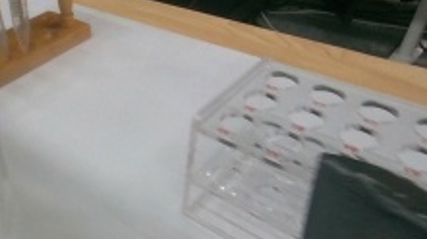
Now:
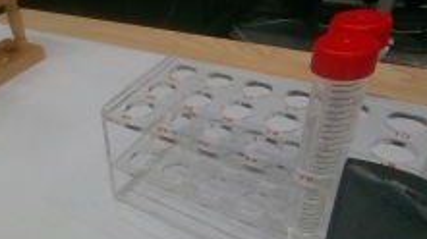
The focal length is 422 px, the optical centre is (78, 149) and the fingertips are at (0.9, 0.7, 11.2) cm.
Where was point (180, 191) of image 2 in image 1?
[269, 219]
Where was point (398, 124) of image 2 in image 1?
out of view
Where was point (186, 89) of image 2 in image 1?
[290, 103]
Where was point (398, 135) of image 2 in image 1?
out of view
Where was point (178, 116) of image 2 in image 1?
[282, 135]
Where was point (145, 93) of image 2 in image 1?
[241, 102]
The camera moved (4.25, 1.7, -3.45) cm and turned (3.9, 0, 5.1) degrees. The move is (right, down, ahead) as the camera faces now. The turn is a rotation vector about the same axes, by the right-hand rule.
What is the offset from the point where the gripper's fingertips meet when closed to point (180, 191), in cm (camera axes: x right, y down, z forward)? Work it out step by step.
Match in image 1: (269, 219)
Lens distortion: small
Without the rotation = (269, 219) rotated by (-3.9, 0, -5.1) degrees = (278, 231)
Shift in x = 278 - 180 = 98 px
Pixels from centre = 278 - 78 = 200 px
Depth = (focal length × move right - pixels from centre × move ahead) / shift = (422 × 4.25 - 200 × (-3.45)) / 98 = (1793.5 - (-690)) / 98 = 2483.5 / 98 = 25.3 cm
Right of the camera = (x - centre x) × depth / focal length = (180 - 78) × 25.3 / 422 = 6.1 cm
Down from the camera = (y - centre y) × depth / focal length = (191 - 149) × 25.3 / 422 = 2.5 cm
Offset = (right, down, depth) - fingertips = (6.1, 2.5, 25.3) - (0.9, 0.7, 11.2) = (5.2, 1.8, 14.1) cm
Between the fingers? no
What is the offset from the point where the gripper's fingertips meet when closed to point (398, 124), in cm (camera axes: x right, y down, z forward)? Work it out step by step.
Match in image 1: out of view, so can't triangulate
Depth ≈ 19.8 cm
Right of the camera ≈ 15.2 cm
Down from the camera ≈ -1.2 cm
Offset = (right, down, depth) - fingertips = (15.2, -1.2, 19.8) - (0.9, 0.7, 11.2) = (14.3, -1.9, 8.6) cm
Between the fingers? no
